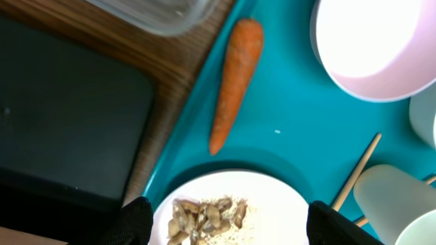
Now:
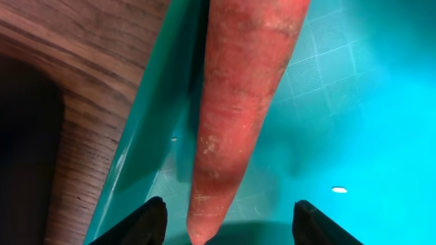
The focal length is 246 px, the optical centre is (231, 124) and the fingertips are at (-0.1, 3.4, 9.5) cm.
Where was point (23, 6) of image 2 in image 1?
[149, 47]
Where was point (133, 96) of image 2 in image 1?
[189, 85]
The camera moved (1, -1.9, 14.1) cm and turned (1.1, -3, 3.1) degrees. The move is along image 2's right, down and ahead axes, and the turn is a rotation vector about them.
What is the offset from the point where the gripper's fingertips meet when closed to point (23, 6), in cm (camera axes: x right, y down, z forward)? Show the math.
In image 1: (149, 47)
Lens distortion: small
With the camera's turn undone = (149, 47) rotated by (-1.1, 3, -3.1) degrees = (160, 57)
Disparity in x = 160 - 23 = 137 px
Pixels from centre = 160 - 231 = -71 px
Depth = (focal length × move right - pixels from centre × move ahead) / disparity = (246 × 1 - (-71) × 14.1) / 137 = (246 - (-1001.1)) / 137 = 1247.1 / 137 = 9.1 cm
Right of the camera = (x - centre x) × depth / focal length = (23 - 231) × 9.1 / 246 = -7.7 cm
Down from the camera = (y - centre y) × depth / focal length = (6 - 124) × 9.1 / 246 = -4.4 cm
Offset = (right, down, depth) - fingertips = (-7.7, -4.4, 9.1) - (-0.1, 3.4, 9.5) = (-7.6, -7.8, -0.4) cm
If I closed now, would that point be between the fingertips? no
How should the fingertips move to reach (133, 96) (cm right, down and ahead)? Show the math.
In image 1: (189, 85)
Lens distortion: small
With the camera's turn undone = (189, 85) rotated by (-1.1, 3, -3.1) degrees = (200, 92)
Disparity in x = 200 - 133 = 67 px
Pixels from centre = 200 - 231 = -31 px
Depth = (focal length × move right - pixels from centre × move ahead) / disparity = (246 × 1 - (-31) × 14.1) / 67 = (246 - (-437.1)) / 67 = 683.1 / 67 = 10.2 cm
Right of the camera = (x - centre x) × depth / focal length = (133 - 231) × 10.2 / 246 = -4.1 cm
Down from the camera = (y - centre y) × depth / focal length = (96 - 124) × 10.2 / 246 = -1.2 cm
Offset = (right, down, depth) - fingertips = (-4.1, -1.2, 10.2) - (-0.1, 3.4, 9.5) = (-4.0, -4.6, 0.7) cm
If I closed now, would that point be between the fingertips? no
